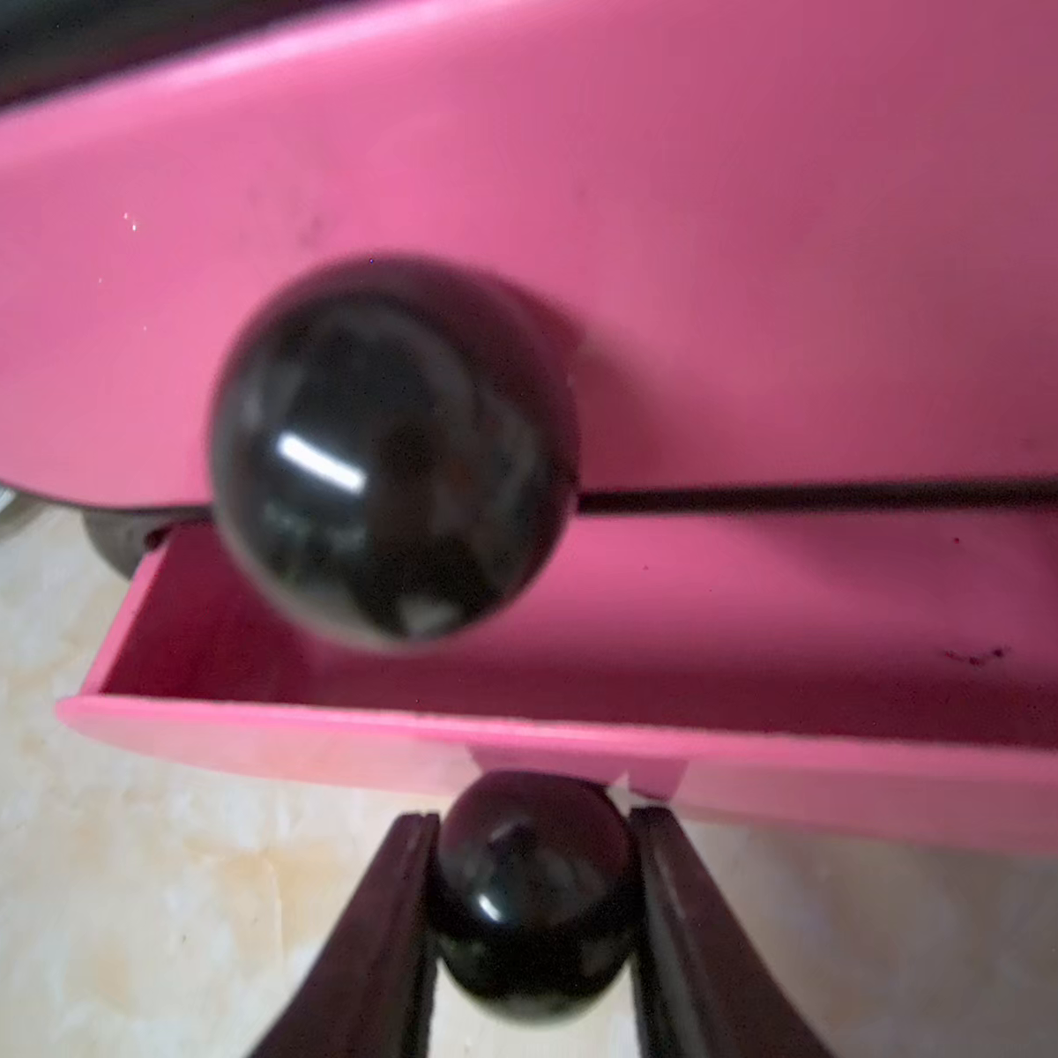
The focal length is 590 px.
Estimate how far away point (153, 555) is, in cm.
12.1
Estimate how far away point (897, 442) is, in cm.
6.1
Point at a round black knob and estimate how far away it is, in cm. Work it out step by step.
Location: (535, 887)
Opposite edges: (435, 884), (641, 912)
Apparent size = sqrt((641 - 435)^2 + (912 - 884)^2) = 208 px
Physical size ≈ 2.7 cm
Depth = focal length * physical size / apparent size = 590 * 2.7 / 208 = 7.7 cm
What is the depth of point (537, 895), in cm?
7.5
